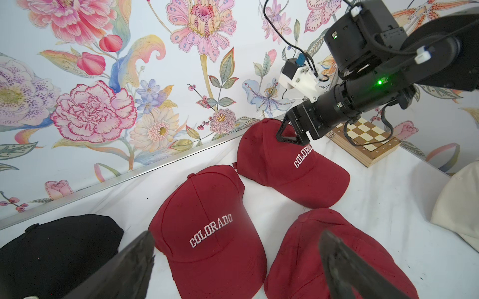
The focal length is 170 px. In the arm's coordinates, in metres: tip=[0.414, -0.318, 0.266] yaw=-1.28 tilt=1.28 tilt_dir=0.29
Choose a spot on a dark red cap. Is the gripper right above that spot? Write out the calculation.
Dark red cap: pixel (295, 279)
Going straight down, the gripper lands: below the image
Gap right in the image: about 0.072 m
Gap up in the image: about 0.010 m
Image right, in the arm's axes = (cos(yaw), sin(yaw)) = (cos(-1.28), sin(-1.28)) = (0.287, -0.958)
Image up, in the arm's axes = (-sin(yaw), cos(yaw)) = (0.958, 0.287)
Move = gap right * image right + gap up * image up = 0.072 * (0.287, -0.958) + 0.010 * (0.958, 0.287) = (0.030, -0.066) m
New position = tip + move = (0.414, -0.318) + (0.030, -0.066) = (0.444, -0.384) m
Distance to move = sqrt(0.030^2 + (-0.066)^2) = 0.072 m
Lined up (within 0.02 m)? 0.072 >= 0.02, so no
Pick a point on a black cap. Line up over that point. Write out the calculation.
Black cap: pixel (52, 258)
Going straight down, the gripper lands: below the image
Gap right in the image: about -0.276 m
Gap up in the image: about 0.038 m
Image right, in the arm's axes = (cos(yaw), sin(yaw)) = (cos(-1.28), sin(-1.28)) = (0.287, -0.958)
Image up, in the arm's axes = (-sin(yaw), cos(yaw)) = (0.958, 0.287)
Move = gap right * image right + gap up * image up = -0.276 * (0.287, -0.958) + 0.038 * (0.958, 0.287) = (-0.043, 0.275) m
New position = tip + move = (0.414, -0.318) + (-0.043, 0.275) = (0.371, -0.043) m
Distance to move = sqrt((-0.043)^2 + 0.275^2) = 0.278 m
Lined up before moving (within 0.02 m)? 0.278 >= 0.02, so no
